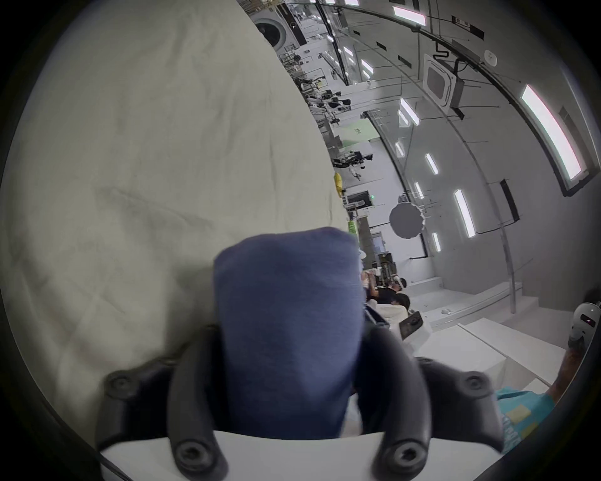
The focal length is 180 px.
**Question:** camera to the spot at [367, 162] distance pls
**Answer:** 4.56 metres

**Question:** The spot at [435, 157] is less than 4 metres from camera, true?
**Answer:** No

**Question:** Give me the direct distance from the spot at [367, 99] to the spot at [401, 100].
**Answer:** 1.80 metres

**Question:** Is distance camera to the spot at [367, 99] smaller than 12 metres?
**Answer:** Yes

